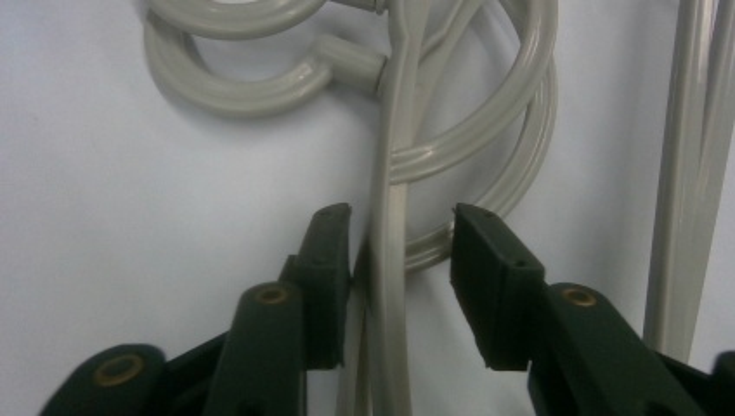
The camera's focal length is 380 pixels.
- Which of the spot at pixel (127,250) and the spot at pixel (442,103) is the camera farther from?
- the spot at pixel (442,103)
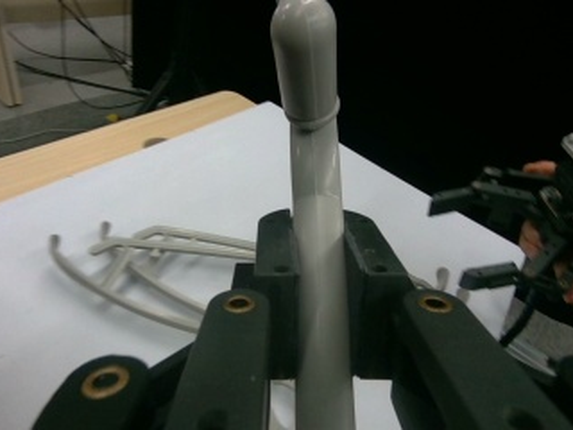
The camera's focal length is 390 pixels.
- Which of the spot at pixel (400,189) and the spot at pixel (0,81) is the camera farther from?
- the spot at pixel (0,81)
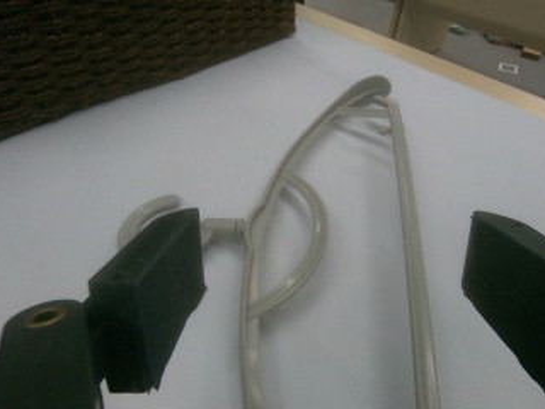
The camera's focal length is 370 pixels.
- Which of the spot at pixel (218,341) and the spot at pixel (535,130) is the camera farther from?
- the spot at pixel (535,130)
